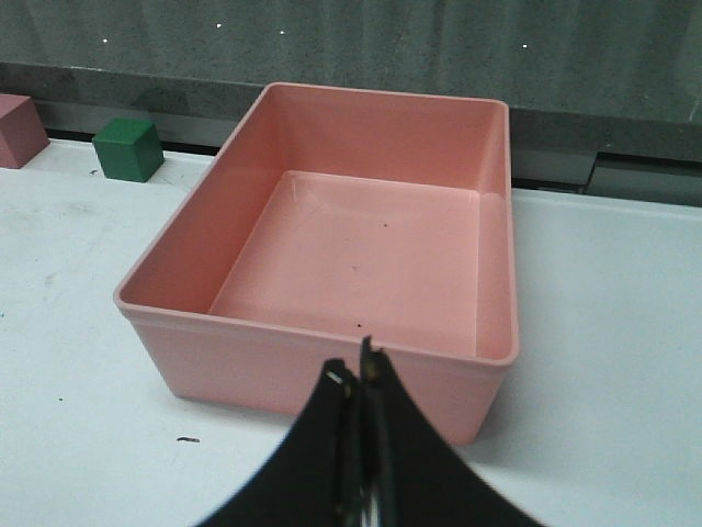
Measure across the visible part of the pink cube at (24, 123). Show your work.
Physical size ≈ 7.6 cm
Endpoints: (24, 96), (24, 164)
Size in pixels = 164 - 96 = 68 px
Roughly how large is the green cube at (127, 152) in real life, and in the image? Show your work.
Physical size ≈ 6.7 cm
Endpoints: (127, 119), (127, 180)
Size in pixels = 180 - 119 = 61 px
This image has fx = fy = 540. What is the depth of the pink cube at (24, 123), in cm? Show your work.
Distance = focal length * physical size / size in pixels = 540 * 7.6 / 68 = 60.4 cm
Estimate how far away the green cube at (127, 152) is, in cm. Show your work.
Distance = focal length * physical size / size in pixels = 540 * 6.7 / 61 = 59.3 cm
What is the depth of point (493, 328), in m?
0.365
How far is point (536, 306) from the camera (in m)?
0.456
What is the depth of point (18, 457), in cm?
36.0
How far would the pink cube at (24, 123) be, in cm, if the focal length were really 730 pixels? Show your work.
Distance = focal length * physical size / size in pixels = 730 * 7.6 / 68 = 81.6 cm
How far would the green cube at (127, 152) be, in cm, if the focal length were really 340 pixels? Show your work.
Distance = focal length * physical size / size in pixels = 340 * 6.7 / 61 = 37.3 cm
